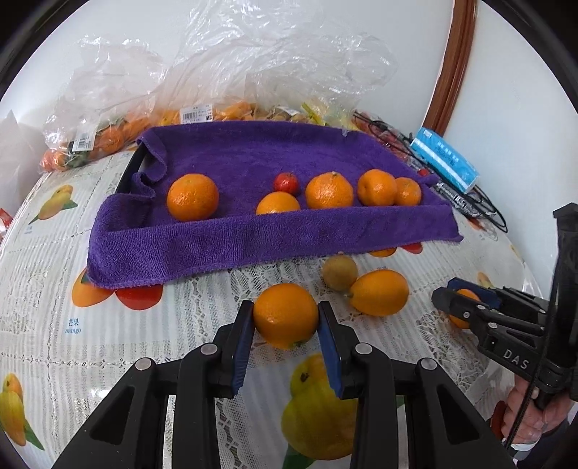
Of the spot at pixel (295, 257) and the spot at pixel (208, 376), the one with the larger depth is the spot at pixel (295, 257).
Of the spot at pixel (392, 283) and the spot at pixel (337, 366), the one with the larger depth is the spot at pixel (392, 283).
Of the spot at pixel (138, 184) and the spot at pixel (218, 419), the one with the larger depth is the spot at pixel (138, 184).
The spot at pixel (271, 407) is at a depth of 0.095 metres.
